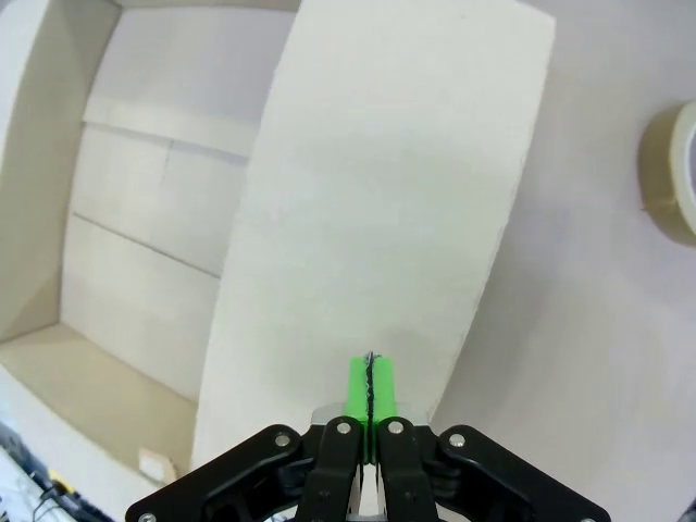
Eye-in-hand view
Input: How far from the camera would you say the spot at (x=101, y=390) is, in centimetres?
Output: 29.3cm
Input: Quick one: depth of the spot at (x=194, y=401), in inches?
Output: 13.0in
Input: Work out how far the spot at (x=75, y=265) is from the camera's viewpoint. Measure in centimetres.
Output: 33.9cm
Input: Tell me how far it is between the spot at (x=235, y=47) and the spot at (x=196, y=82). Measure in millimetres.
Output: 44mm
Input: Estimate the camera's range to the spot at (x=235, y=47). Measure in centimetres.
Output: 27.3cm
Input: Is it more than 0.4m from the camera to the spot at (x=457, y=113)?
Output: No
